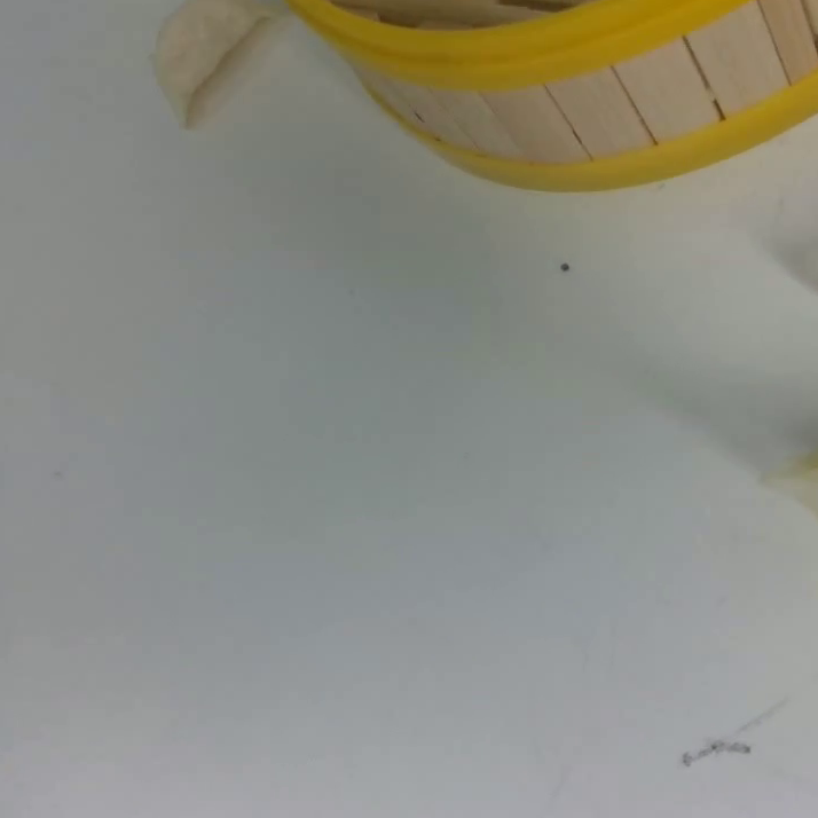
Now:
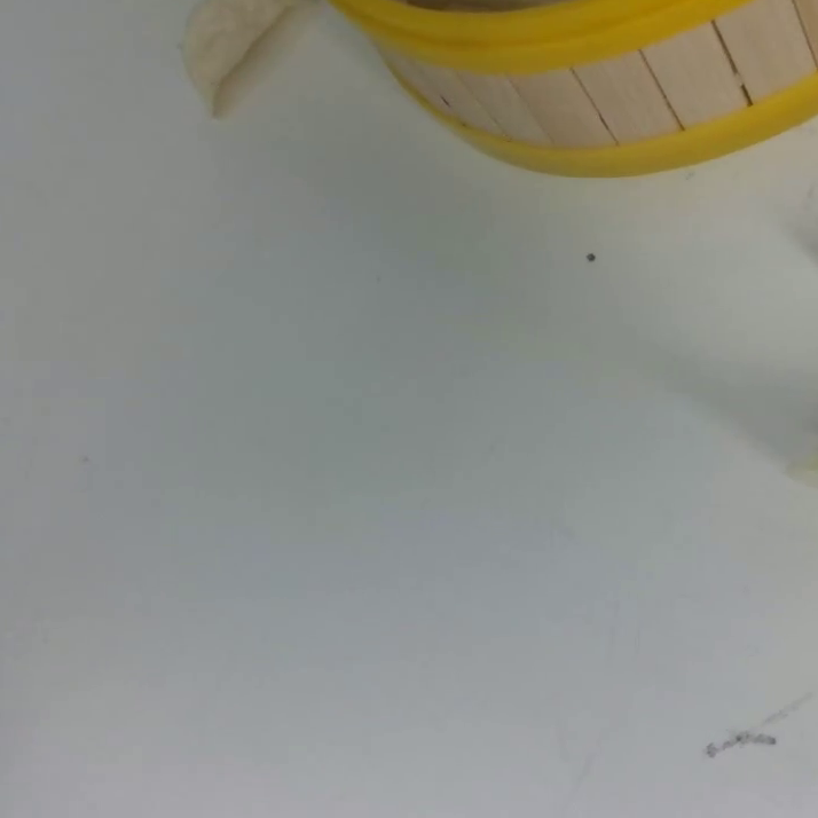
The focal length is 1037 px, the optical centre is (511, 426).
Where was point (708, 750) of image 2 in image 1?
[684, 759]
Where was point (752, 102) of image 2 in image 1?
[724, 117]
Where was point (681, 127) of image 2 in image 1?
[654, 142]
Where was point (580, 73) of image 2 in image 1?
[552, 87]
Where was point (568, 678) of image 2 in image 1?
[548, 690]
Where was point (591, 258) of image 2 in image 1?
[565, 269]
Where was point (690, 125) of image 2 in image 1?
[663, 140]
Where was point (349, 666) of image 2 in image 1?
[330, 680]
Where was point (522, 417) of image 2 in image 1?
[500, 429]
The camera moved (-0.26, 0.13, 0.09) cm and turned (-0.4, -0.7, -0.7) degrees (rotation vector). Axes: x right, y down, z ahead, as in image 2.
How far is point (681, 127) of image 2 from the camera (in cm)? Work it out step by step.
Match in image 1: (654, 142)
Lens distortion: small
With the camera's turn undone = (654, 142) rotated by (0.4, 0.7, 0.7) degrees = (671, 136)
Disparity in x = 671 − 681 = -10 px
Pixels from centre = 671 − 511 = 160 px
Depth = (focal length × move right − pixels from centre × move ahead) / disparity = (1037 × (-0.26) − 160 × 0.09) / (-10) = (-269.62 − 14.4) / (-10) = -284.02 / (-10) = 28.4 cm
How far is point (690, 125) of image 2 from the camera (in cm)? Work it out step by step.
Match in image 1: (663, 140)
Lens distortion: small
With the camera's turn undone = (663, 140) rotated by (0.4, 0.7, 0.7) degrees = (680, 134)
Disparity in x = 680 − 690 = -10 px
Pixels from centre = 680 − 511 = 169 px
Depth = (focal length × move right − pixels from centre × move ahead) / disparity = (1037 × (-0.26) − 169 × 0.09) / (-10) = (-269.62 − 15.21) / (-10) = -284.83 / (-10) = 28.5 cm
